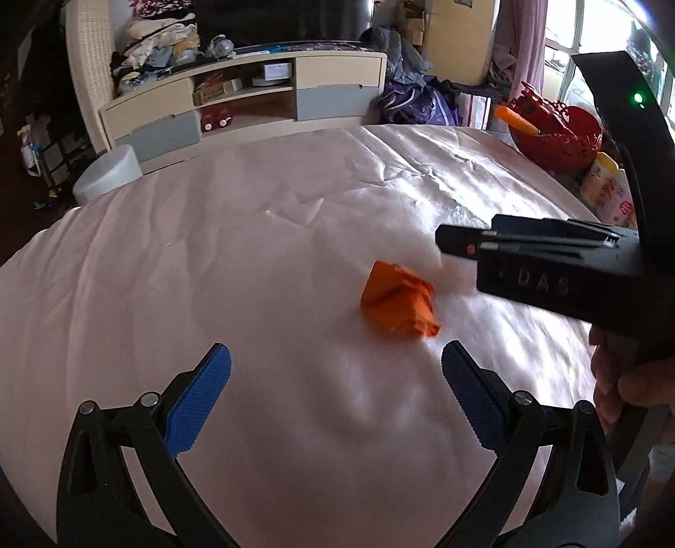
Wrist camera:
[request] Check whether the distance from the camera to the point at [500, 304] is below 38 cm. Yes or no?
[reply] Yes
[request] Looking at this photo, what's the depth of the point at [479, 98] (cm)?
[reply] Around 113.5 cm.
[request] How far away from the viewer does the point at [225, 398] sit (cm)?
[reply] Maybe 11.3 cm.
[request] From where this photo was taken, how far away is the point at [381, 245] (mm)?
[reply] Roughly 183 mm.
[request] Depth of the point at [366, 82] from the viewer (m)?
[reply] Close to 1.098 m.
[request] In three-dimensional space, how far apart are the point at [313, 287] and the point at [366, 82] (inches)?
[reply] Roughly 54.4 in in a straight line.
